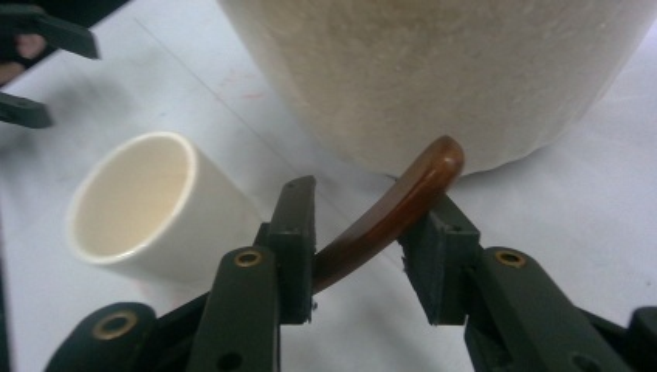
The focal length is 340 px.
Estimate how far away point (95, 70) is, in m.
0.353
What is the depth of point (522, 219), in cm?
15.3
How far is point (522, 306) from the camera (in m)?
0.056
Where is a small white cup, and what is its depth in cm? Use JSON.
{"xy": [129, 228], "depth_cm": 16.4}
